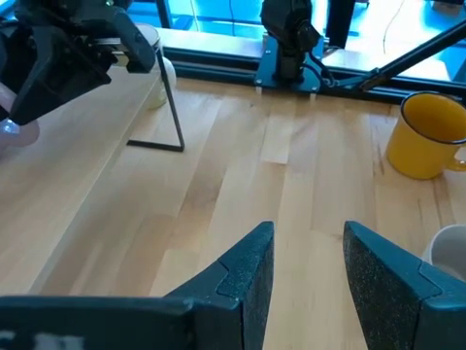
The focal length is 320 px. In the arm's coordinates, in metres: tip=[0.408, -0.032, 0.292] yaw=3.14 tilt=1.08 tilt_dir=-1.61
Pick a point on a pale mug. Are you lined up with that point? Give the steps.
Pale mug: at (464, 251)
Spot straight below the gripper: below the picture
Offset right in the picture ≈ 0.226 m
Offset up in the picture ≈ 0.123 m
Picture right, in the arm's axes = (cos(yaw), sin(yaw)) = (cos(3.14), sin(3.14)) = (-1.000, 0.002)
Picture up, in the arm's axes = (-sin(yaw), cos(yaw)) = (-0.002, -1.000)
Move = offset right * picture right + offset up * picture up = 0.226 * (-1.000, 0.002) + 0.123 * (-0.002, -1.000) = (-0.226, -0.123) m
New position = tip + move = (0.408, -0.032) + (-0.226, -0.123) = (0.182, -0.155) m
Length of the move = sqrt((-0.226)^2 + (-0.123)^2) = 0.257 m
Lined up (within 0.02 m)? 0.257 >= 0.02, so no
